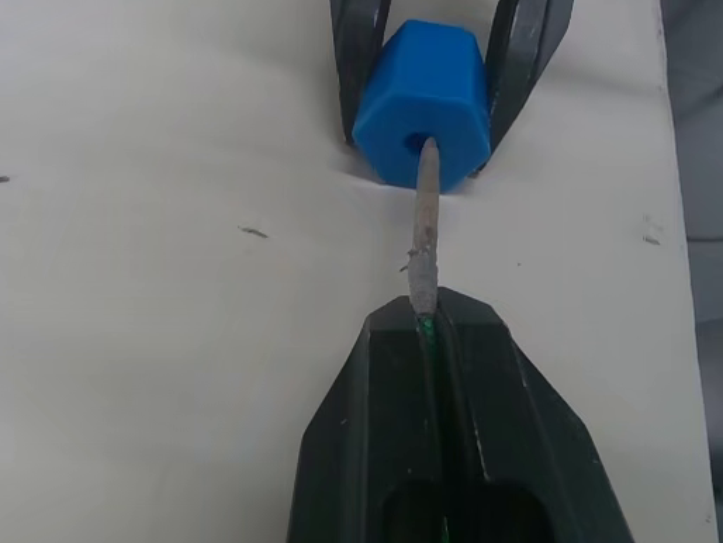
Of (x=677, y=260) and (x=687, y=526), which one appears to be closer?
(x=687, y=526)

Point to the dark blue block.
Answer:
(424, 106)

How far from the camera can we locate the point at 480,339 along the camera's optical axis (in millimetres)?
73

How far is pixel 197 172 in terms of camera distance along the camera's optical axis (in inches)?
5.39

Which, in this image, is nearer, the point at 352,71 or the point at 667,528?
the point at 667,528

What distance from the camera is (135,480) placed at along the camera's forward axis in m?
0.098

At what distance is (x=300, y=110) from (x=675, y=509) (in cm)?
12.7

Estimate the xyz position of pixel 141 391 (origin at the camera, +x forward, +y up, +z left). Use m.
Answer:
(0.107, -0.023, 0.042)

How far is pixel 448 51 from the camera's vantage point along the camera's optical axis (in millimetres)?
129

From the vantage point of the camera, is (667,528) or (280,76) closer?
(667,528)

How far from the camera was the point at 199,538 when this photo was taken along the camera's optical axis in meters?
0.094

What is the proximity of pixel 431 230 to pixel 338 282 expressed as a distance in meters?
0.026

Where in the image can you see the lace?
(426, 225)

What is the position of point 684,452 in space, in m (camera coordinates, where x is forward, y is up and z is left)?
(0.110, -0.036, -0.065)

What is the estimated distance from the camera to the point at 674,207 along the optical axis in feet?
0.469

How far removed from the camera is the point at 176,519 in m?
0.095

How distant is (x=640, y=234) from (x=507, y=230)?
0.035 meters

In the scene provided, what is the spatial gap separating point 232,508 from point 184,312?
41 millimetres

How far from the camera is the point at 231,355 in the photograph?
4.44 inches
